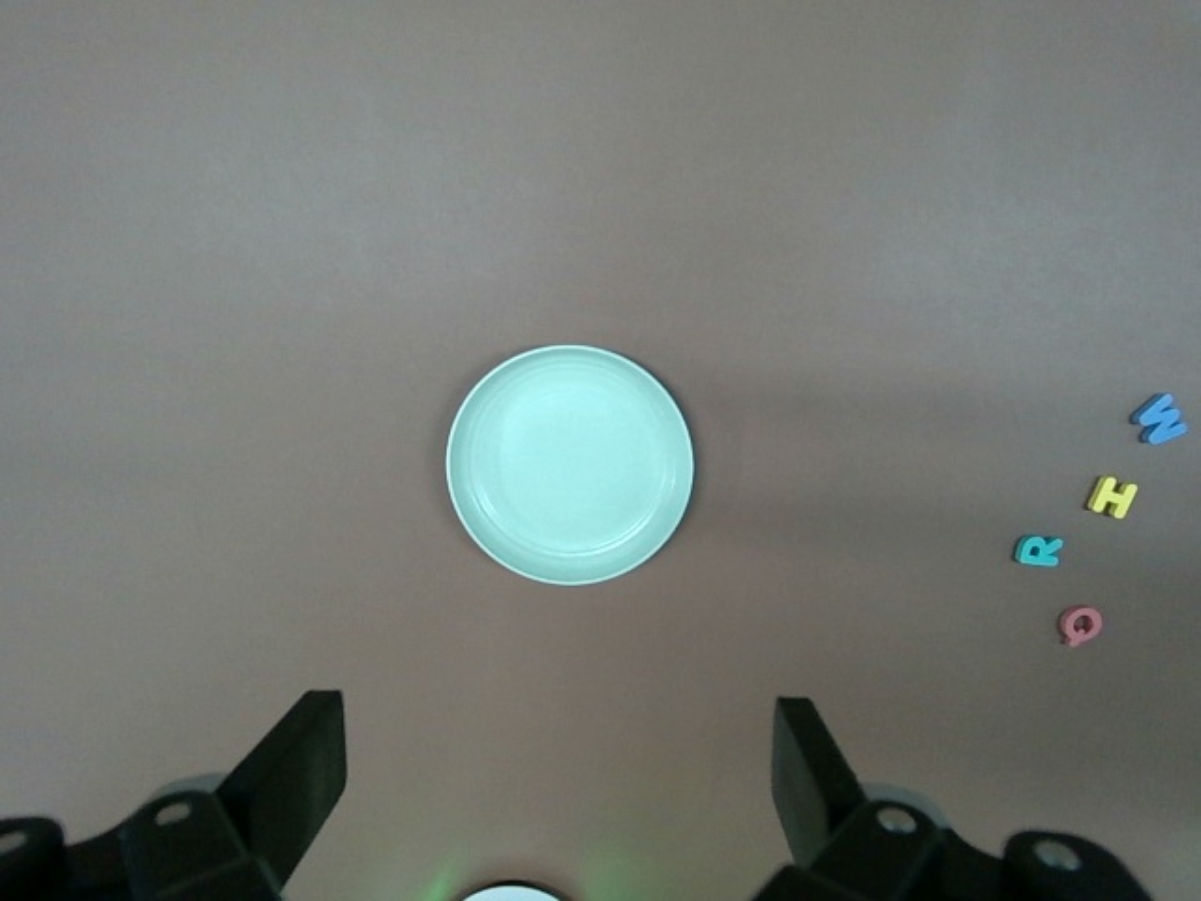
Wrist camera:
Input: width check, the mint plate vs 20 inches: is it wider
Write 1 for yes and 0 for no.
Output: 0
